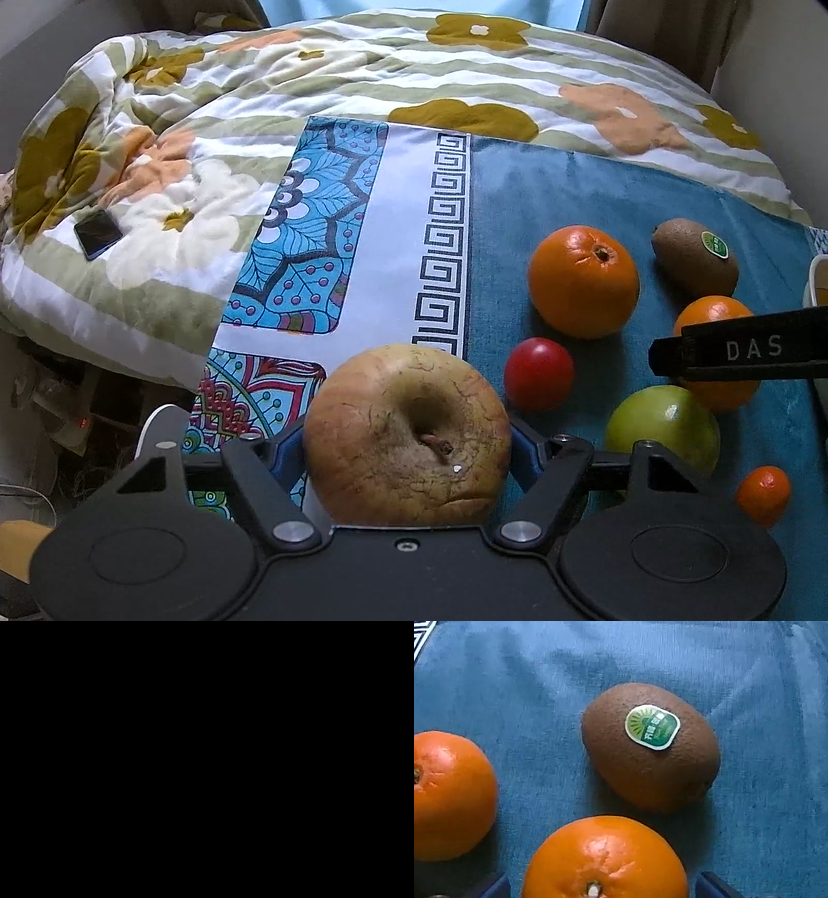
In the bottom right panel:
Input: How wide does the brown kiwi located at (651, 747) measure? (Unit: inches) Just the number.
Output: 2.4
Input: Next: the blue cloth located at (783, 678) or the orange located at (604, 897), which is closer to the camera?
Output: orange
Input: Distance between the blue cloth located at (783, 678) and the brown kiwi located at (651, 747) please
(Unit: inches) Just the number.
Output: 4.1
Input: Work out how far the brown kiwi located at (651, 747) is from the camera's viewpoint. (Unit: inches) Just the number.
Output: 6.1
